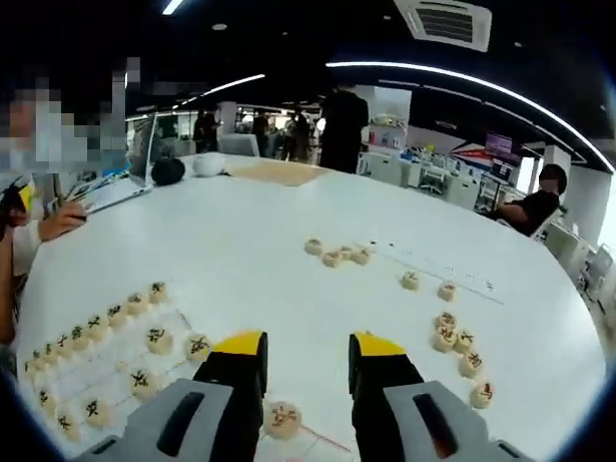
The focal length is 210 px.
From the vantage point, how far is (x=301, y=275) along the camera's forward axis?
264mm

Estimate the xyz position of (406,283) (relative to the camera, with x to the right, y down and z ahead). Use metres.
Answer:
(0.131, 0.069, 0.254)

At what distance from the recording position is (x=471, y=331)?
0.176 meters

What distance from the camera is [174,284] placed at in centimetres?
21.7

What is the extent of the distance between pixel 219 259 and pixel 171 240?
115mm

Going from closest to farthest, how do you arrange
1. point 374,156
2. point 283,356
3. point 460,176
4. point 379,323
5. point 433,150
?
point 283,356, point 379,323, point 460,176, point 374,156, point 433,150

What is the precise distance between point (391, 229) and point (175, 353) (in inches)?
16.36

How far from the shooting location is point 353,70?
3.745 metres

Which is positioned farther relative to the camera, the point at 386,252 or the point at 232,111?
the point at 232,111

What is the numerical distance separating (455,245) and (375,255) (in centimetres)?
22.2

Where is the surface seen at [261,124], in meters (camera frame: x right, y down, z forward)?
(-1.102, -2.562, 4.558)

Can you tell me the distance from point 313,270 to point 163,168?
656 millimetres

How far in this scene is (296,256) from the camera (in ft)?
0.996

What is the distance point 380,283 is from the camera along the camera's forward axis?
260 mm

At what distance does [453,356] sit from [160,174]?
85.8 cm

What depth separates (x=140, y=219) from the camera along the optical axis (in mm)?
363

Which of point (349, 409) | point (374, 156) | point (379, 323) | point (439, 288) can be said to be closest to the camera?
point (349, 409)

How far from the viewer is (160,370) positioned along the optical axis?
116 millimetres

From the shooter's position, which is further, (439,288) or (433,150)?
(433,150)

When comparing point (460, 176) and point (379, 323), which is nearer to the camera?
point (379, 323)

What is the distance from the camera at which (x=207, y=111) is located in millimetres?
4329

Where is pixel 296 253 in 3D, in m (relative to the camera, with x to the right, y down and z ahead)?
(-0.016, 0.032, 0.310)

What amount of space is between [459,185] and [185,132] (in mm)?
5863
